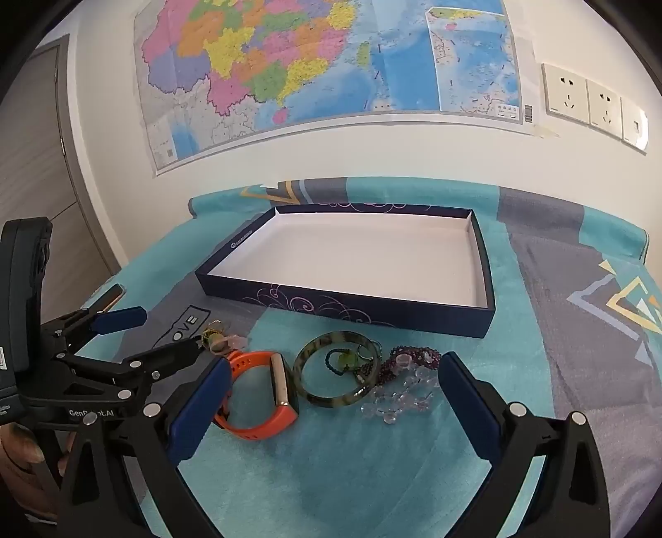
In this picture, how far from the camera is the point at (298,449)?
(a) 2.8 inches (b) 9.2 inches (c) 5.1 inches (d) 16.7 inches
c
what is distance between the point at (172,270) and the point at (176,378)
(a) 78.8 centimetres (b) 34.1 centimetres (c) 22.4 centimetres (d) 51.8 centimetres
c
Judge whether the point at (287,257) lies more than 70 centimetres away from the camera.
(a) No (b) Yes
a
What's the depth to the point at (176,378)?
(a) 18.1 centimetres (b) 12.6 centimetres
a
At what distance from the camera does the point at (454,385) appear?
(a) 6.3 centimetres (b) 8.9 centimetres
b
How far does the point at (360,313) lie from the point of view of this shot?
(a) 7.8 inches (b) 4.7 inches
a
